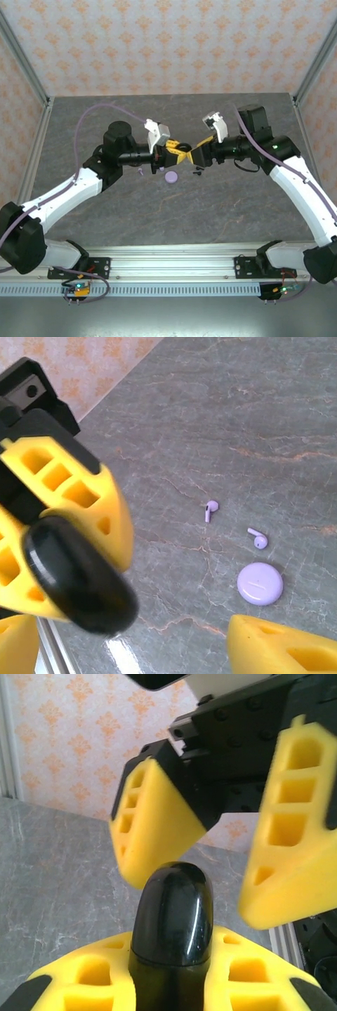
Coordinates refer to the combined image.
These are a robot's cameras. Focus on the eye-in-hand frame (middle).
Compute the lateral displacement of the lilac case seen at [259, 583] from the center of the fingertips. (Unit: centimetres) 14.5 to the right
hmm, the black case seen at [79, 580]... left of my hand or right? left
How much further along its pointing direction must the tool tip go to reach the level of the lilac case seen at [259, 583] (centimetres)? 19.9
